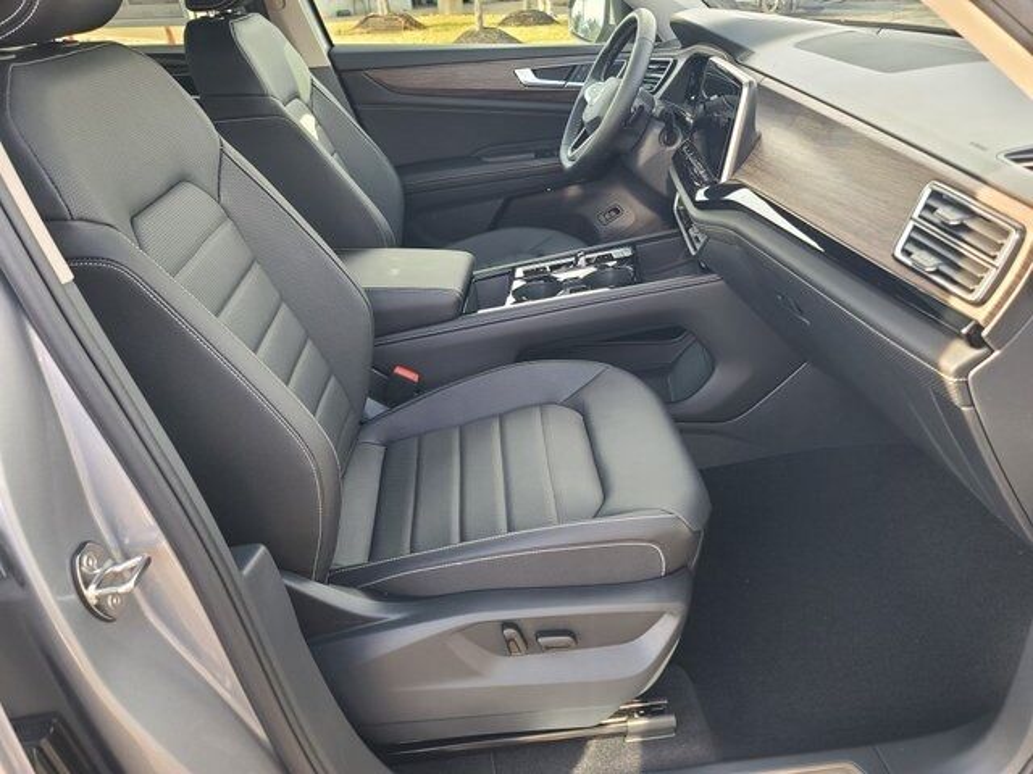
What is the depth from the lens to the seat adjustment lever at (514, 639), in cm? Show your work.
Edges: (508, 623), (520, 655)
Physical size across the line of sight ≈ 4.8 cm
Size in the image = √((520 - 508)² + (655 - 623)²) = 34 px
Focal length ≈ 750 px
Depth = focal length × physical size / size in the image = 750 × 4.8 / 34 = 105.9 cm
